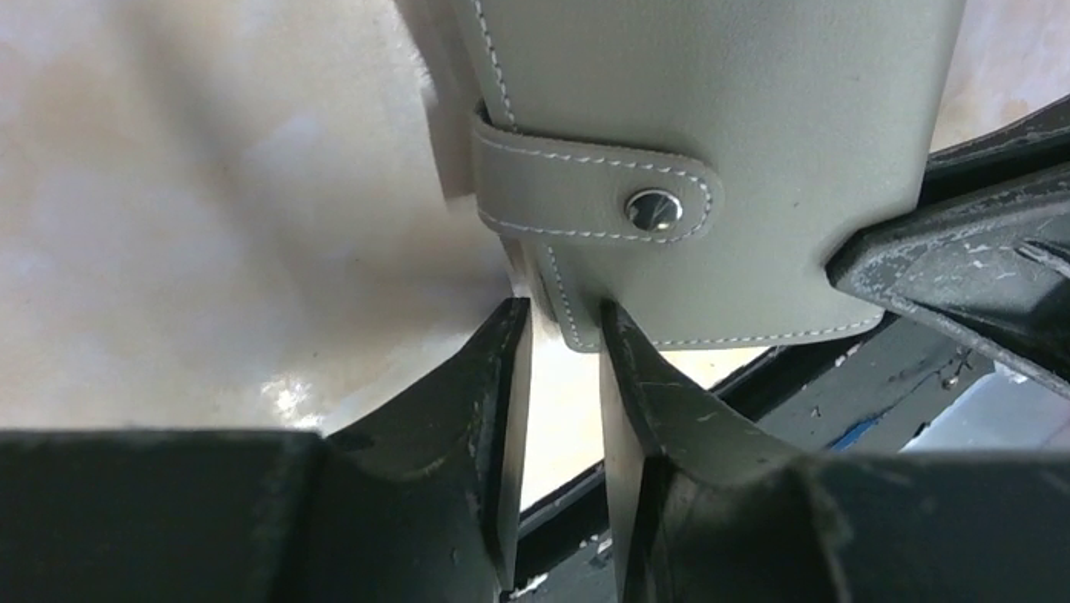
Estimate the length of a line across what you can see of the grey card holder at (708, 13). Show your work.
True size ≈ 8.3 cm
Edges: (475, 117), (938, 98)
Size in the image = √((938 - 475)² + (117 - 98)²) = 463 px
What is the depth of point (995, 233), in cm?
13.2
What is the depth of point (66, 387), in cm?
10.2
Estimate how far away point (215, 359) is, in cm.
11.4
